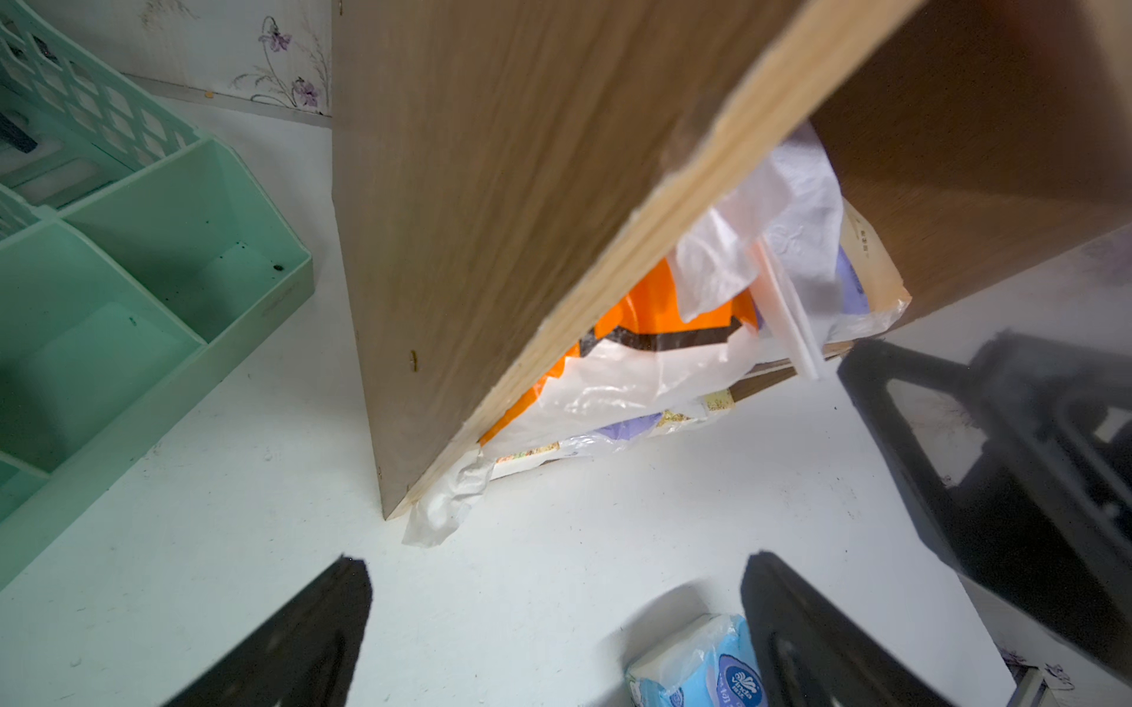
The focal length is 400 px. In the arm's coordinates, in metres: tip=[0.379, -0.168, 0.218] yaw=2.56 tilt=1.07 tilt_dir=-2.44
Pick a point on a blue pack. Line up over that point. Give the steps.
Blue pack: pixel (701, 668)
Going straight down, the gripper lands at: (414, 588)
Error right in the image ≈ 0.204 m
Error up in the image ≈ -0.048 m
Image right, in the arm's axes = (cos(yaw), sin(yaw)) = (cos(2.56), sin(2.56)) = (-0.836, 0.549)
Image up, in the arm's axes = (-sin(yaw), cos(yaw)) = (-0.549, -0.836)
Move = error right × image right + error up × image up = 0.204 × (-0.836, 0.549) + (-0.048) × (-0.549, -0.836) = (-0.144, 0.152) m
Goal = tip + move = (0.379, -0.168) + (-0.144, 0.152) = (0.235, -0.016) m
Length of the move = √((-0.144)² + 0.152²) = 0.209 m
Lined up before moving (within 0.02 m)? 0.209 ≥ 0.02, so no
